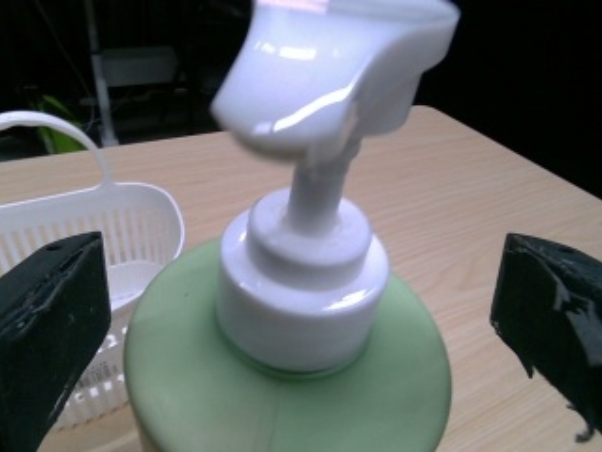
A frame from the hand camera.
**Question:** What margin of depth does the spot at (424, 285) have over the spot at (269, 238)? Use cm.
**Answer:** 29.5 centimetres

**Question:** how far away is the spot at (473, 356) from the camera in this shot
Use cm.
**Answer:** 32.7 centimetres

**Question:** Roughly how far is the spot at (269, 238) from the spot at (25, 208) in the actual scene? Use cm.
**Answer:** 23.3 centimetres

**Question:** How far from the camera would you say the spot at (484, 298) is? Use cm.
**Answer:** 38.1 centimetres

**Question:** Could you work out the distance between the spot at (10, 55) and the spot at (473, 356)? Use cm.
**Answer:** 162.2 centimetres

